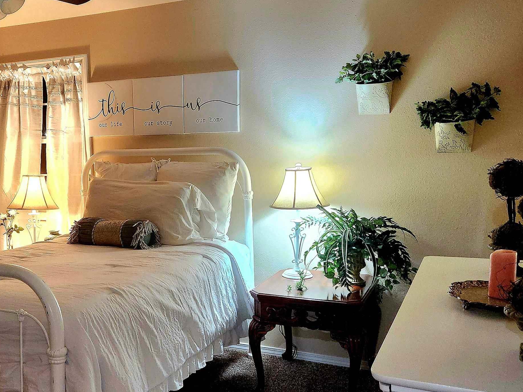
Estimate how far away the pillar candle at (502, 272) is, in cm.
172.4
